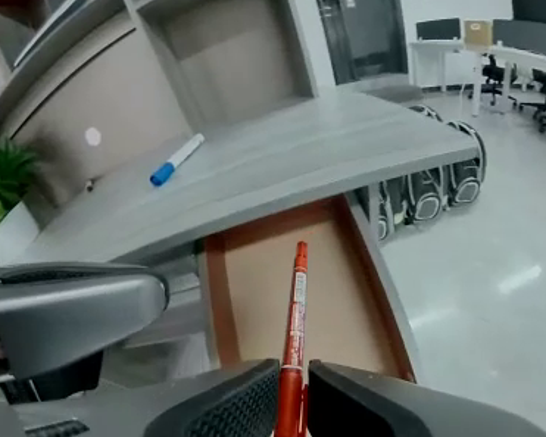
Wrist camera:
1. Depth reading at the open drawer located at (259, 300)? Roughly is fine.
27 cm
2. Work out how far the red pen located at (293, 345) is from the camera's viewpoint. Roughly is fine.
11 cm
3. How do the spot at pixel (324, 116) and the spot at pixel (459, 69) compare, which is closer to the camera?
the spot at pixel (324, 116)
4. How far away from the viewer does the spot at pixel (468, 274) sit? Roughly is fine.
69 cm
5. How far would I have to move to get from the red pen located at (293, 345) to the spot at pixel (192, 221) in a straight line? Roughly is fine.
12 cm
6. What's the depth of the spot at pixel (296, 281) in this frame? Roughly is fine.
14 cm
